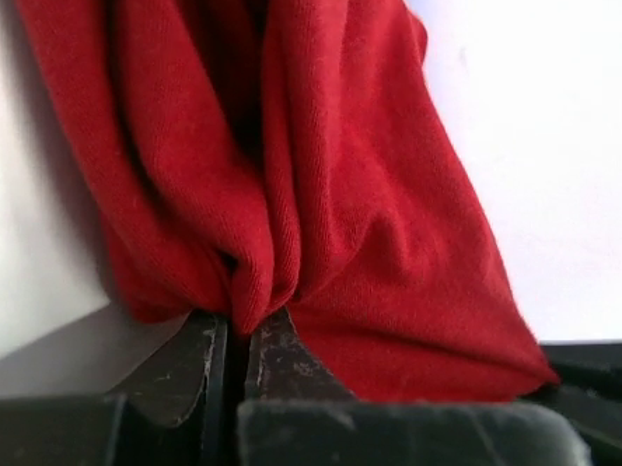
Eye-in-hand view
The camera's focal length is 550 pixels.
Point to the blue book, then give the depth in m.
This image doesn't seem to have a blue book in it.
